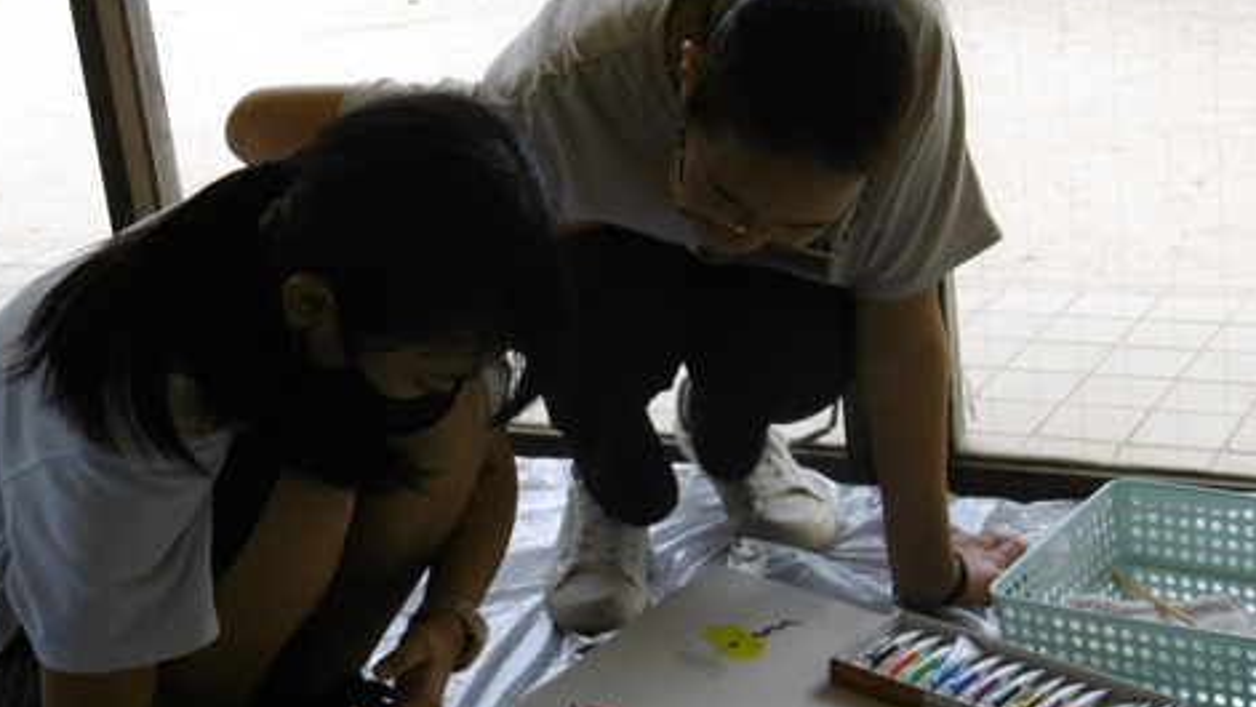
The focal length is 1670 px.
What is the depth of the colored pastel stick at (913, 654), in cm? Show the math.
Edges: (886, 673), (936, 635)
Real size across the view: about 5.3 cm
Apparent size = sqrt((936 - 886)^2 + (673 - 635)^2) = 63 px
Depth = focal length * real size / apparent size = 1670 * 5.3 / 63 = 140.5 cm
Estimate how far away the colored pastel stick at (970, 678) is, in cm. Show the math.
Edges: (944, 693), (1001, 657)
Real size across the view: about 5.6 cm
Apparent size = sqrt((1001 - 944)^2 + (693 - 657)^2) = 67 px
Depth = focal length * real size / apparent size = 1670 * 5.6 / 67 = 139.6 cm
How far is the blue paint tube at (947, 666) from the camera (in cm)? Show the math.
Edges: (918, 681), (974, 643)
Real size across the view: about 5.6 cm
Apparent size = sqrt((974 - 918)^2 + (681 - 643)^2) = 68 px
Depth = focal length * real size / apparent size = 1670 * 5.6 / 68 = 137.5 cm
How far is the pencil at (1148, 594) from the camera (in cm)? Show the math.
Edges: (1110, 572), (1194, 627)
Real size across the view: about 9.8 cm
Apparent size = sqrt((1194 - 1110)^2 + (627 - 572)^2) = 100 px
Depth = focal length * real size / apparent size = 1670 * 9.8 / 100 = 163.7 cm
